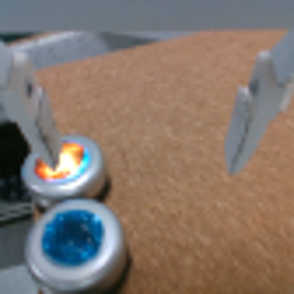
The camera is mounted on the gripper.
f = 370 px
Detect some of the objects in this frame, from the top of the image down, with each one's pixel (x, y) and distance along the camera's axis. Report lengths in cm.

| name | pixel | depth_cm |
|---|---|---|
| black plastic part | [12, 145] | 176.5 |
| silver round tin | [89, 183] | 29.6 |
| silver round tin | [106, 271] | 24.2 |

